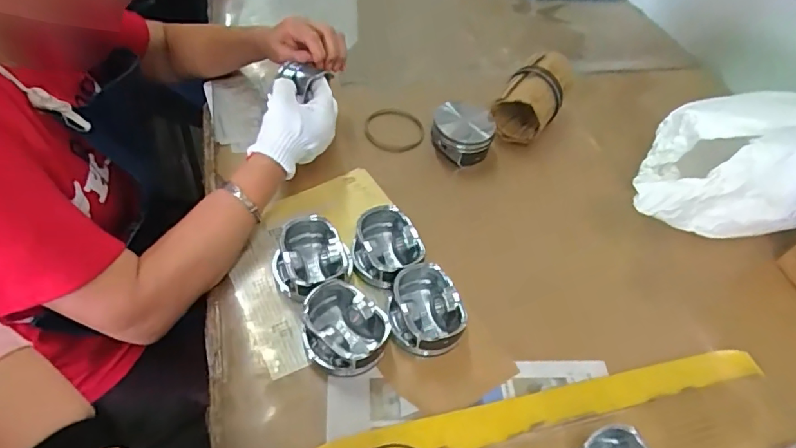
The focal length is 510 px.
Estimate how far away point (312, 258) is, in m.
0.528
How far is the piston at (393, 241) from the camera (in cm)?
57.8
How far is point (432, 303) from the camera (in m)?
0.506
